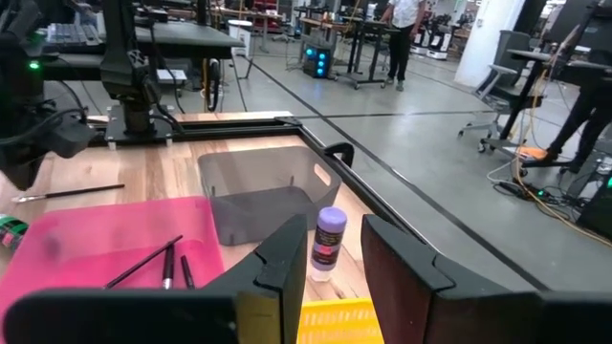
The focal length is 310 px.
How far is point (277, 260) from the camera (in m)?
0.071
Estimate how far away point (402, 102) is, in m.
4.515
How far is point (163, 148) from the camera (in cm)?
65.5
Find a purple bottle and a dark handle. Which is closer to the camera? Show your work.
Purple bottle: pixel (332, 216), depth ≈ 35.7 cm
Dark handle: pixel (340, 147), depth ≈ 69.7 cm
Compare the depths: 35.7 < 69.7
Closer: purple bottle
